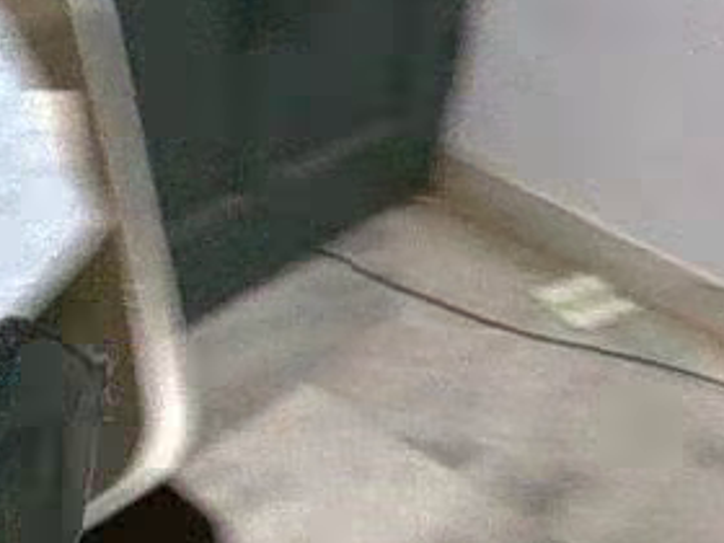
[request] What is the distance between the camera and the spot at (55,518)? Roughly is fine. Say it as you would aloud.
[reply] Nine centimetres.
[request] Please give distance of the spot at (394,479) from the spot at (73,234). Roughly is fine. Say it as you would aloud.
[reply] Eighty-four centimetres.
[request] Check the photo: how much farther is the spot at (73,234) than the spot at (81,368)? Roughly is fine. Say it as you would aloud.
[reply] Twenty-three centimetres.
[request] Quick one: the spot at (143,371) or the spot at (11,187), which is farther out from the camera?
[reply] The spot at (143,371).
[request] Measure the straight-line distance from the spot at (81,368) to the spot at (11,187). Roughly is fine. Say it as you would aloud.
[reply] Twenty-three centimetres.
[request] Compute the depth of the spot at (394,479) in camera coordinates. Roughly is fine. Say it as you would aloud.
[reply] One hundred thirteen centimetres.
